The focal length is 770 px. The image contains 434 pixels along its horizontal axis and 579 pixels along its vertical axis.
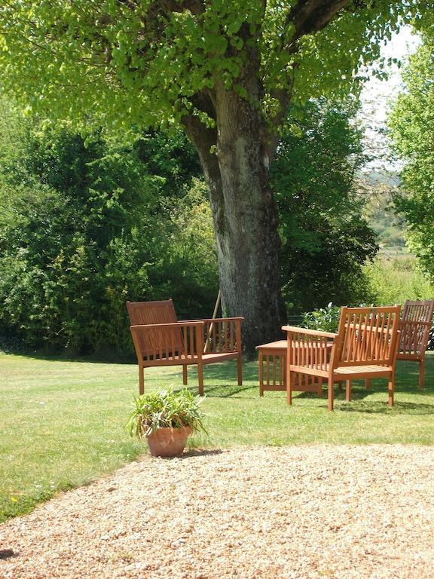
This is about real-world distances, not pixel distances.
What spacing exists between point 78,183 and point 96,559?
1860 centimetres

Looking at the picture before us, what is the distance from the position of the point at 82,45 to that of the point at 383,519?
11.5 meters

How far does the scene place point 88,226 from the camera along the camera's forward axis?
21484mm

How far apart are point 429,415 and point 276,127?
7713 millimetres

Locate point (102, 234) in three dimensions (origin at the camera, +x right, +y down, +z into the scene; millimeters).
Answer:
(-3253, -1546, 21719)

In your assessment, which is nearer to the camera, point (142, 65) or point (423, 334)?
point (423, 334)

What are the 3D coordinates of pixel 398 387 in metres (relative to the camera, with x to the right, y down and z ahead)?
(2.48, 1.34, 10.49)

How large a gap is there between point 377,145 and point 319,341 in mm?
25056

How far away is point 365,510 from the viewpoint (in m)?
4.73

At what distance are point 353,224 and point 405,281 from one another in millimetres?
3791

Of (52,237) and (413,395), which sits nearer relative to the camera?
(413,395)

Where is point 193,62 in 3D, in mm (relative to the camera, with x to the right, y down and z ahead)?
(-410, -3913, 13258)

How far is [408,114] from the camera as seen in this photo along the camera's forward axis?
27.4 metres

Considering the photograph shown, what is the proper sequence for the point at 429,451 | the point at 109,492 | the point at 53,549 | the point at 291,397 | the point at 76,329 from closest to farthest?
the point at 53,549 < the point at 109,492 < the point at 429,451 < the point at 291,397 < the point at 76,329

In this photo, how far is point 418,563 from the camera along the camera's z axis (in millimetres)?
3939

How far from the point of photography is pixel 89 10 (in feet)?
44.8

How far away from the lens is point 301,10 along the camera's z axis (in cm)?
1409

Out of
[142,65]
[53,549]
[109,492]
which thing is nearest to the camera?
[53,549]

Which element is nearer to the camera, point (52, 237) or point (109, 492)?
point (109, 492)

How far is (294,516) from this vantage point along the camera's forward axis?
15.2 ft

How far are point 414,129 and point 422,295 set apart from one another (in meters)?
5.80

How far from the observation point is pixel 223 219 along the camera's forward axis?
14766 millimetres

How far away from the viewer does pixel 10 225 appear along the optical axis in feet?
70.2
